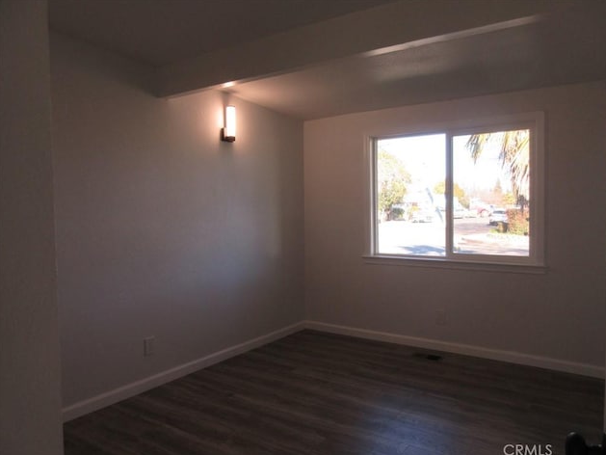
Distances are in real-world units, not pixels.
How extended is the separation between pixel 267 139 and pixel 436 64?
6.04 feet

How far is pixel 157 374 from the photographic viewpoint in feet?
10.5

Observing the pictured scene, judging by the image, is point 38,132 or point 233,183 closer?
point 38,132

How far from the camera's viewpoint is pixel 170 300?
331 cm

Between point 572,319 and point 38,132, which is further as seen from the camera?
point 572,319

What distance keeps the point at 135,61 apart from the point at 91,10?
0.74 m

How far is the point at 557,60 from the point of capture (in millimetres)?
2873

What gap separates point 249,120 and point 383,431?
286 centimetres

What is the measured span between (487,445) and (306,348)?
2.00 metres

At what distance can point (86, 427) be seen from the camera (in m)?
2.58

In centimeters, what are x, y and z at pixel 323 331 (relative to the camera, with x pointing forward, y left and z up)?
(468, -23, -115)

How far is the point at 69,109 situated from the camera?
2650mm

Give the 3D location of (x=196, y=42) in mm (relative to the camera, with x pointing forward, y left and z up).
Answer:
(2741, 698, 1204)

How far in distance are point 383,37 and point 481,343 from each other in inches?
112

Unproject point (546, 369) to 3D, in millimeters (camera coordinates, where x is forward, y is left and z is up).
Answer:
(3474, -2022, -1179)

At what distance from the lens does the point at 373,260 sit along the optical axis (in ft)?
14.3

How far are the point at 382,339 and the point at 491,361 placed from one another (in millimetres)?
1039

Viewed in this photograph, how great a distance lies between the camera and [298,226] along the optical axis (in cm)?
473

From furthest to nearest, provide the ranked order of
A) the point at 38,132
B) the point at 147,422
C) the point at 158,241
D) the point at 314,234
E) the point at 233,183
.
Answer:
the point at 314,234 → the point at 233,183 → the point at 158,241 → the point at 147,422 → the point at 38,132

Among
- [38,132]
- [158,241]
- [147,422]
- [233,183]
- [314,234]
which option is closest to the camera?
[38,132]

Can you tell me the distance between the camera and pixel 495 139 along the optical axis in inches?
147

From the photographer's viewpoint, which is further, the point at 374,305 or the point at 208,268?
the point at 374,305

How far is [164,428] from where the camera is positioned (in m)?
2.56
